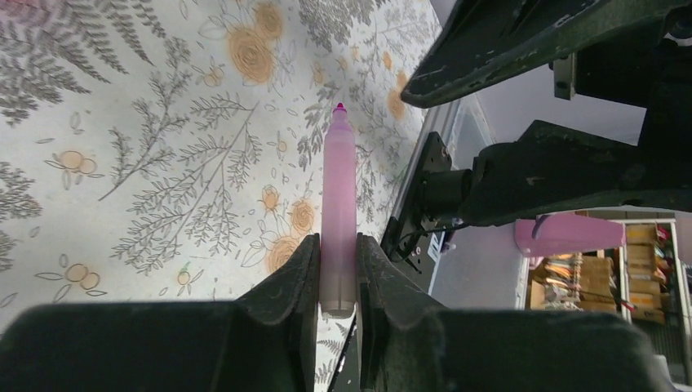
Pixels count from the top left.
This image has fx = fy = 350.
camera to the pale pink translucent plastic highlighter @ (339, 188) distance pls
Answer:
approximately 14.4 cm
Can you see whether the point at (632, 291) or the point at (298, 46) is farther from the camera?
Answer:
the point at (632, 291)
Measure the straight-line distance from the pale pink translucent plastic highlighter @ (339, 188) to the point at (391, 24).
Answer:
approximately 39.1 cm
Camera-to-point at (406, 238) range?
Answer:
approximately 43.0 cm
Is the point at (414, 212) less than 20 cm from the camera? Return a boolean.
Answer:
false
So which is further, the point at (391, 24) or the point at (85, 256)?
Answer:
the point at (391, 24)
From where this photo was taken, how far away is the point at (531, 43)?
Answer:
approximately 10.5 cm
